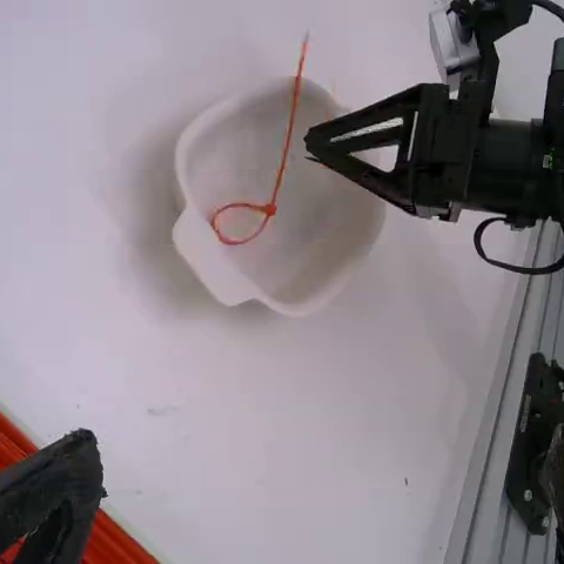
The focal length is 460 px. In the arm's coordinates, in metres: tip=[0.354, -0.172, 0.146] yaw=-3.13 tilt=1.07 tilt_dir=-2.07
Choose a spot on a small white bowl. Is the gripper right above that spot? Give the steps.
Small white bowl: pixel (324, 252)
Where the gripper would land: (73, 473)
Error right in the image: about 0.154 m
Error up in the image: about 0.171 m
Image right, in the arm's axes = (cos(yaw), sin(yaw)) = (cos(-3.13), sin(-3.13)) = (-1.000, -0.012)
Image up, in the arm's axes = (-sin(yaw), cos(yaw)) = (0.012, -1.000)
Move = error right * image right + error up * image up = 0.154 * (-1.000, -0.012) + 0.171 * (0.012, -1.000) = (-0.152, -0.173) m
Target = tip + move = (0.354, -0.172) + (-0.152, -0.173) = (0.202, -0.345) m
Distance to move = sqrt((-0.152)^2 + (-0.173)^2) = 0.230 m
Lined up (within 0.02 m)? 0.230 >= 0.02, so no
